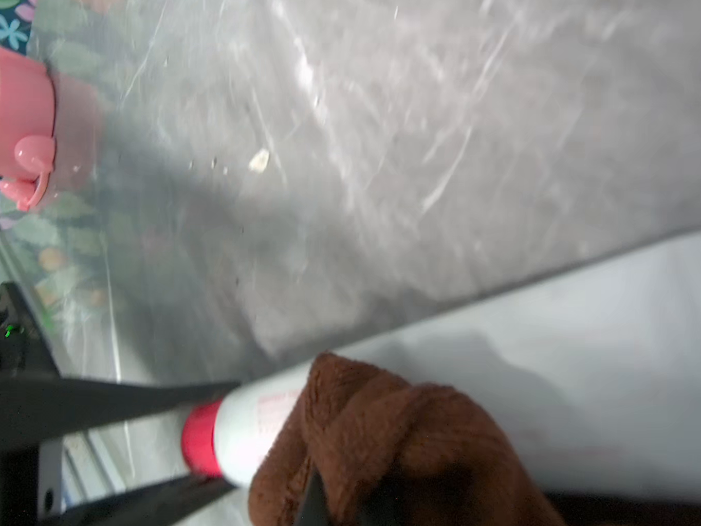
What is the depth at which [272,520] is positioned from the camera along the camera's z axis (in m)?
0.081

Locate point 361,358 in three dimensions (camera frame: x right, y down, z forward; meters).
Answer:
(0.003, 0.030, 0.119)

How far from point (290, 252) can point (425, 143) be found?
0.064 meters

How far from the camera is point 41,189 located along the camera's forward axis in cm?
32.0

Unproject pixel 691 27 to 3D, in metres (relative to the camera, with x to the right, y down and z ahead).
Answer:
(0.075, -0.049, 0.080)

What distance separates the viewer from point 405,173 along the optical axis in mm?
115

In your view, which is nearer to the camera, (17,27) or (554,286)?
(554,286)

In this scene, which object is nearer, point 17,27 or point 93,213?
point 93,213

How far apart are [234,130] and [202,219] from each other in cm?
4.4

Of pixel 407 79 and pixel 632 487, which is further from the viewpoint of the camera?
pixel 407 79

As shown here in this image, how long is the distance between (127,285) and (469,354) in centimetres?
20.9

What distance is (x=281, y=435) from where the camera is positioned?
0.310ft

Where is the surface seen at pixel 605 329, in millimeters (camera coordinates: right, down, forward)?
(60, 15, 85)

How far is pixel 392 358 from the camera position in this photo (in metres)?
0.113

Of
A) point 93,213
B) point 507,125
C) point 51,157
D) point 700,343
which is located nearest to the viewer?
point 700,343

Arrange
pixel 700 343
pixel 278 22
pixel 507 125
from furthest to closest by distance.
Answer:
pixel 278 22
pixel 507 125
pixel 700 343

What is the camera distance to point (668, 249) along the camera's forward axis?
8.0cm

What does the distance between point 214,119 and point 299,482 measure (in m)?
0.160

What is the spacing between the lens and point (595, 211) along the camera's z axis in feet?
0.286

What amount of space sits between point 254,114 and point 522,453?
0.510ft

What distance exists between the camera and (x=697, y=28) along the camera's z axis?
0.080 metres

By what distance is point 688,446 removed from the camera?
0.076 metres

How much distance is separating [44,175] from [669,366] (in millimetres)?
446
